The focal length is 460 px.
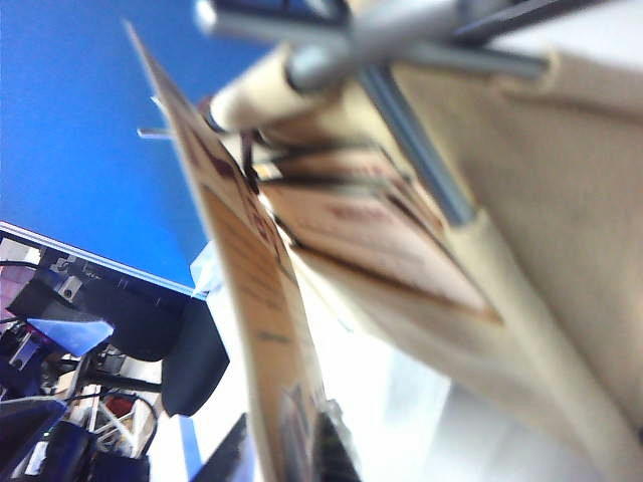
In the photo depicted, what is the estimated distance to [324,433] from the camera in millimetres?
88

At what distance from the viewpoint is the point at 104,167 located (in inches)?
21.56

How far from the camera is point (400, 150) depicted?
0.08 m

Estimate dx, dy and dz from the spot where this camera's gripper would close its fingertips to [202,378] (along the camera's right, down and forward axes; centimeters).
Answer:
(-40.4, 42.1, 141.9)

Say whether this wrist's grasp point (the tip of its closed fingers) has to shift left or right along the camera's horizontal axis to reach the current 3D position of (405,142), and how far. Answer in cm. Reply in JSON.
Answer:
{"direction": "right", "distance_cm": 2.3}

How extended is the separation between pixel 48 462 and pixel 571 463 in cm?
48.3

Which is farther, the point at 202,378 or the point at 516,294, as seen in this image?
the point at 202,378

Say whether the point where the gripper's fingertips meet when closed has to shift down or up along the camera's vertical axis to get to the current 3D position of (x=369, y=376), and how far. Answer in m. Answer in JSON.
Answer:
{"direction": "down", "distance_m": 0.043}

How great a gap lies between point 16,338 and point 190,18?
0.41m

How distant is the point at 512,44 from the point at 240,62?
0.39m

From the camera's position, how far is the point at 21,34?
0.49 m

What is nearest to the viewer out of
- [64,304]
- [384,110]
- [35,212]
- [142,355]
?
[384,110]

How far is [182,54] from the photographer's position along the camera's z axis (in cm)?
55.6

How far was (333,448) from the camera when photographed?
0.08 m

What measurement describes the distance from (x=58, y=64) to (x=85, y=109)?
0.05 metres

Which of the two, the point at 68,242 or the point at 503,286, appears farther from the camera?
the point at 68,242

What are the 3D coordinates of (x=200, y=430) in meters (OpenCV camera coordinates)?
(-0.142, 0.214, 0.514)

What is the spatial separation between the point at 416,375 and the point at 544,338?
0.15 m

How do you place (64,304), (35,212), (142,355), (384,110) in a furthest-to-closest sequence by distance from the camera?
(142,355), (35,212), (64,304), (384,110)

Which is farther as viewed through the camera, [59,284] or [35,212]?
[35,212]

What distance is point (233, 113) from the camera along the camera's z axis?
5.02 inches

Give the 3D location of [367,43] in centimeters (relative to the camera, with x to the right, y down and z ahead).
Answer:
(0.6, -3.1, 7.3)

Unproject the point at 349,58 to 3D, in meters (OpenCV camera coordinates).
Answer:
(0.004, -0.030, 0.075)

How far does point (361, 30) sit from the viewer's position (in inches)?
2.82

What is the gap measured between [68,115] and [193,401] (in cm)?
121.2

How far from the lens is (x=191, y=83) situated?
0.57 metres

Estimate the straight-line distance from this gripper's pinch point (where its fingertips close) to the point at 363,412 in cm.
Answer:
18.0
